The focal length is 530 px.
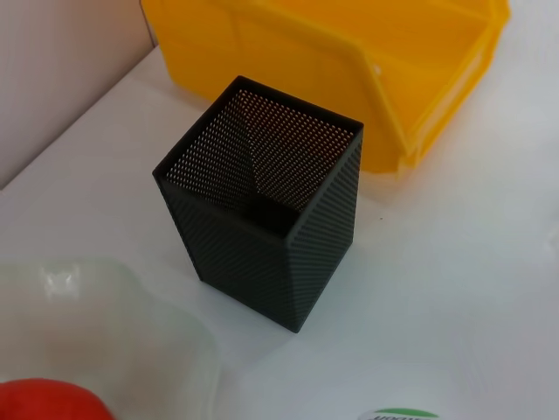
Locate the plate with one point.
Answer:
(96,324)

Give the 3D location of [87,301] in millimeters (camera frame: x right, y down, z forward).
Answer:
(-110, 53, 318)

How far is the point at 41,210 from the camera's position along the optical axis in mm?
371

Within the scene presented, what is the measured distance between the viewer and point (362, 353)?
11.70 inches

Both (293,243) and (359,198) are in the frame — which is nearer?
(293,243)

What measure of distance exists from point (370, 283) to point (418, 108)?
0.474 ft

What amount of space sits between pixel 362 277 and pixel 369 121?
9.4 centimetres

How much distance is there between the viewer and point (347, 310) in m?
0.312

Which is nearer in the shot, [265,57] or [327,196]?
[327,196]

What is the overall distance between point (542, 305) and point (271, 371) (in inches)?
6.20

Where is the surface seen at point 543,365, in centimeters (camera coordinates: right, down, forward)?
(14.4, 8.1, 28.5)

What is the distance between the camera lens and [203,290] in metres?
0.326

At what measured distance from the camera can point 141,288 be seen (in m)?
0.326

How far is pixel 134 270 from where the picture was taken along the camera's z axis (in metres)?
0.338

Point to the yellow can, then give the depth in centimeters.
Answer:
(350, 62), 27.3 centimeters

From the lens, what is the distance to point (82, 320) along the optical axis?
1.033 feet

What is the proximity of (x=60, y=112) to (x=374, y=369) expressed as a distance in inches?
11.52

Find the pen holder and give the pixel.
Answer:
[262, 228]

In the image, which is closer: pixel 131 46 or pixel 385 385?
pixel 385 385

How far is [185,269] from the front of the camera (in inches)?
13.21
